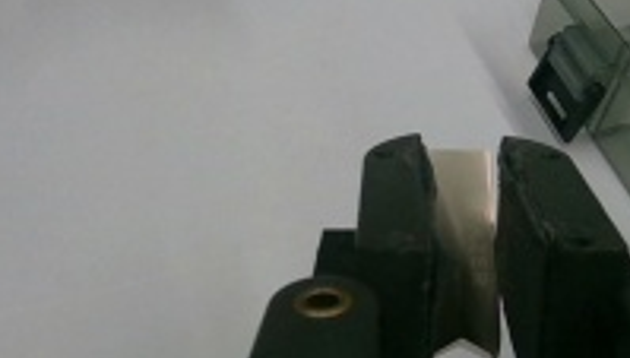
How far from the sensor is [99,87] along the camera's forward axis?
0.236 meters

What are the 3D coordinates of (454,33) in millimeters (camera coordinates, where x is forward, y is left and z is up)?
(254, -53, 55)

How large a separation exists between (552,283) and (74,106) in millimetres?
193

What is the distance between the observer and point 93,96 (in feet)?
0.766

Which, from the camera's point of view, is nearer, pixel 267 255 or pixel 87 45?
pixel 267 255

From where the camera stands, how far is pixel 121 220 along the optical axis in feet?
0.672

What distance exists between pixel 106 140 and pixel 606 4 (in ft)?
0.594

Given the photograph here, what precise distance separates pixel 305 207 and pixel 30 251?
0.076 metres

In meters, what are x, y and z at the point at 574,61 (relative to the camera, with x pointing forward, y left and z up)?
(0.206, -0.081, 0.037)

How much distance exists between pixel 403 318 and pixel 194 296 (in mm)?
124

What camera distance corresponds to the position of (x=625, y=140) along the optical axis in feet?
0.661

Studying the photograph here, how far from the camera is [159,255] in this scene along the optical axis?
19.8cm

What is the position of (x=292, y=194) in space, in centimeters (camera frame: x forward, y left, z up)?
(21.0, 0.6, -0.5)

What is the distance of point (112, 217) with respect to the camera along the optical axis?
20.5 cm

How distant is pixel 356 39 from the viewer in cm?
25.2

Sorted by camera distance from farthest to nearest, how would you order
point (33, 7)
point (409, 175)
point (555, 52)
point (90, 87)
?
1. point (33, 7)
2. point (90, 87)
3. point (555, 52)
4. point (409, 175)

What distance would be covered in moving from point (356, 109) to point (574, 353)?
165mm

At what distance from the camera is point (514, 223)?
0.270ft

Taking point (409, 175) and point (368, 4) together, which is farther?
point (368, 4)

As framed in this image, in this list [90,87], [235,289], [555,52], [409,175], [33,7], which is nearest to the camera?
[409,175]

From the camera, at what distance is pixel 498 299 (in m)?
0.086

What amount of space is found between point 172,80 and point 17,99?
0.157 feet

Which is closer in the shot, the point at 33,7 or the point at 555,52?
the point at 555,52
